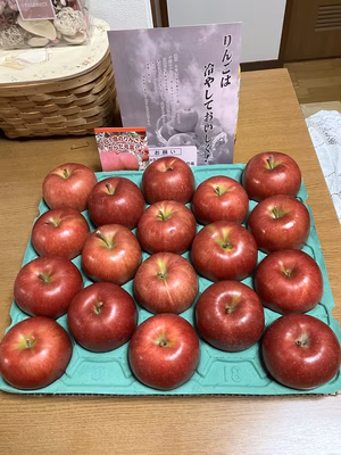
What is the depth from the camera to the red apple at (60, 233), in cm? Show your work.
Edges: (31, 232), (89, 232)
Physical size parallel to the image plane ≈ 8.8 cm
Size in the image = 89 - 31 = 58 px
Focal length ≈ 380 px
Distance from the camera = focal length · physical size / size in the image = 380 · 8.8 / 58 = 57.7 cm
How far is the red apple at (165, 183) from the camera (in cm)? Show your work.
Edges: (141, 180), (194, 180)
Physical size parallel to the image plane ≈ 8.6 cm
Size in the image = 194 - 141 = 53 px
Distance from the camera = focal length · physical size / size in the image = 380 · 8.6 / 53 = 61.7 cm
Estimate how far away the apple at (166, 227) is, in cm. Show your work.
Edges: (136, 228), (196, 228)
Physical size parallel to the image plane ≈ 8.9 cm
Size in the image = 196 - 136 = 60 px
Distance from the camera = focal length · physical size / size in the image = 380 · 8.9 / 60 = 56.4 cm
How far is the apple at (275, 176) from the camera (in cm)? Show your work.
Edges: (242, 176), (301, 176)
Physical size parallel to the image plane ≈ 9.4 cm
Size in the image = 301 - 242 = 59 px
Distance from the camera = focal length · physical size / size in the image = 380 · 9.4 / 59 = 60.5 cm
